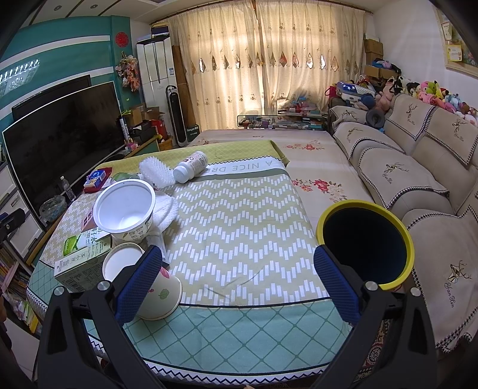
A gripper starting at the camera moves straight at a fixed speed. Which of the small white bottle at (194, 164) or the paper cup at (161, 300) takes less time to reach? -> The paper cup
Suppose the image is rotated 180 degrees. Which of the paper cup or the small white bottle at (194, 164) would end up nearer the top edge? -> The paper cup
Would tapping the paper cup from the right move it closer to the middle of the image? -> No
